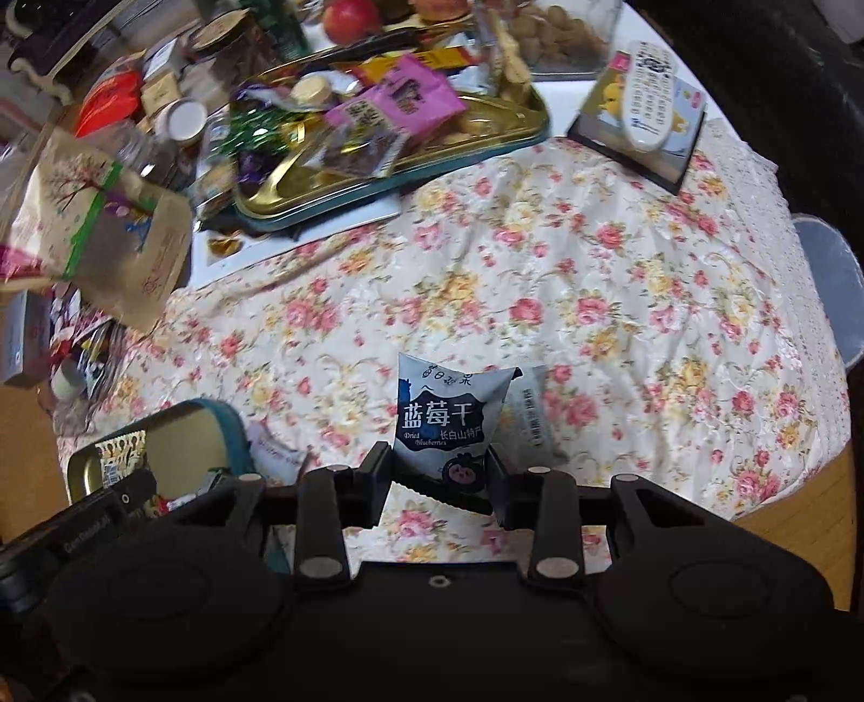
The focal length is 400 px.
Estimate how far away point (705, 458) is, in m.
0.285
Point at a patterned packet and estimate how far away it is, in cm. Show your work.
Pixel: (448, 410)
Edge pixels: (439, 485), (455, 371)
Size in the image = √((455 − 439)² + (485 − 371)²) = 115 px
True size ≈ 4.0 cm
Depth = focal length × true size / size in the image = 400 × 4.0 / 115 = 13.9 cm
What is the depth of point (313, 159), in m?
0.285
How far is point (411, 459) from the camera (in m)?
0.136
